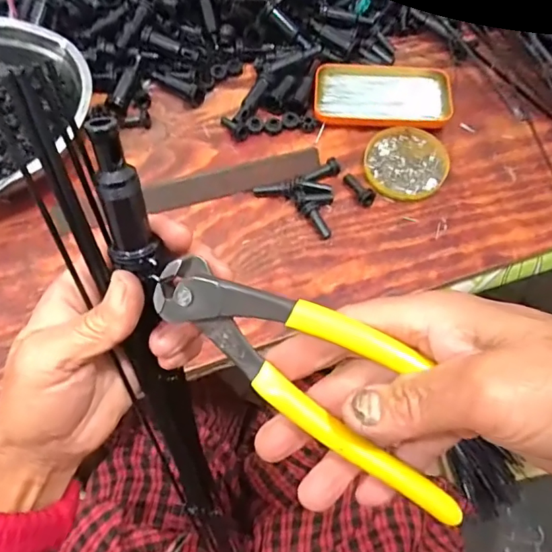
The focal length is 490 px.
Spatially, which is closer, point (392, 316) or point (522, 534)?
point (392, 316)

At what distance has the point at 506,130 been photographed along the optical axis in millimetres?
529

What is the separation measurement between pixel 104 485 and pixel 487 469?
0.838 m

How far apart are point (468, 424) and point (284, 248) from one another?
0.319m

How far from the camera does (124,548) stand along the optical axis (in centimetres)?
47.2

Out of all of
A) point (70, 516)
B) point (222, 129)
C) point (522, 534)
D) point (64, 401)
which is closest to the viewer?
point (64, 401)

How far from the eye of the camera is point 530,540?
40.61 inches

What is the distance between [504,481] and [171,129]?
995 millimetres

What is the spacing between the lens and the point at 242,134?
1.710 feet

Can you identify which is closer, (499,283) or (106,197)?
(106,197)

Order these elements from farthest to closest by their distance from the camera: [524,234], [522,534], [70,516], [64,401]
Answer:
[522,534] > [524,234] > [70,516] > [64,401]

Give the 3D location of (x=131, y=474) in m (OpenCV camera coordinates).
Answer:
(-0.163, 0.224, 0.557)

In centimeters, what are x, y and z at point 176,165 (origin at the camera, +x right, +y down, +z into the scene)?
(-10.4, -11.6, 51.5)

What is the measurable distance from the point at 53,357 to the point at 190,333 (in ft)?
0.209

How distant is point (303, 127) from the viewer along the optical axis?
527 millimetres

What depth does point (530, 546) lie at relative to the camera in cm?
102.9

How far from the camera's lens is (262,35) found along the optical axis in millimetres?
556

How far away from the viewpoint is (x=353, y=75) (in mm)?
556

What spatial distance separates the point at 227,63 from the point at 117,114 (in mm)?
139

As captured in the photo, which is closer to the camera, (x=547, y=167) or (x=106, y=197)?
(x=106, y=197)

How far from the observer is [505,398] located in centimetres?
15.8

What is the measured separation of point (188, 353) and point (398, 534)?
1.177 feet

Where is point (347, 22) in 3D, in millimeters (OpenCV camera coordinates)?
(83, -293, 569)
